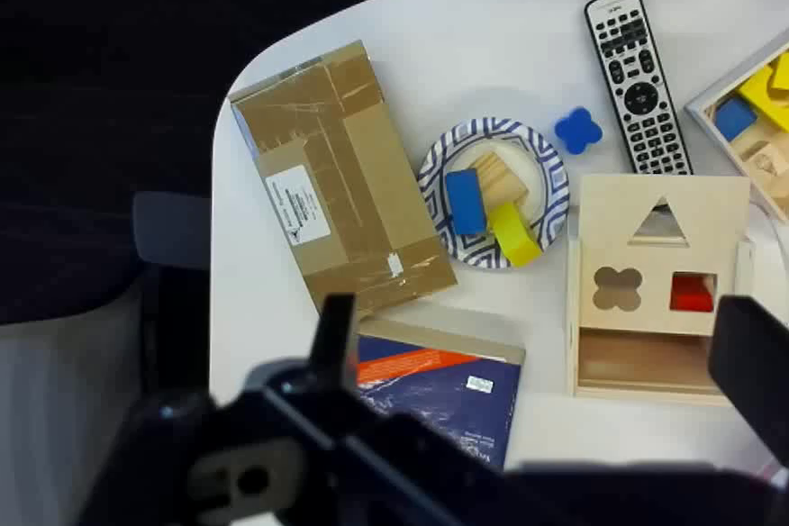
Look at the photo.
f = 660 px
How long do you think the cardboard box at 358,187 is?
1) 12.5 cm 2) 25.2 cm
2
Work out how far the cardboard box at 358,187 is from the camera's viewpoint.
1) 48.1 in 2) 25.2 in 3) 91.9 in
2
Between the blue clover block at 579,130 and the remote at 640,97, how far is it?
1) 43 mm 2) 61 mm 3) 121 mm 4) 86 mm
2
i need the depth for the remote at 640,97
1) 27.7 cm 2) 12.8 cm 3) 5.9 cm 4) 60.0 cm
4
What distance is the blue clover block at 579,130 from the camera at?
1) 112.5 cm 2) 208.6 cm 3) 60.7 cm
3
